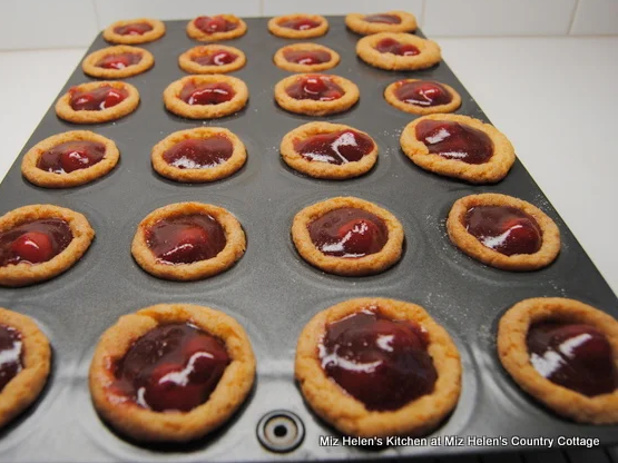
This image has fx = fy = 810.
How much jaw opening does the cherry cookie cup @ (172, 372) require? Answer: Width-wise, the cherry cookie cup @ (172, 372) comes in at 5.1 centimetres.
I'm about to grab the golden brown crust @ (173, 420). How wide is it? Answer: The golden brown crust @ (173, 420) is approximately 5.0 centimetres in width.
Find the true width of the metal rivet on pan. Answer: In reality, the metal rivet on pan is 1.3 centimetres wide.
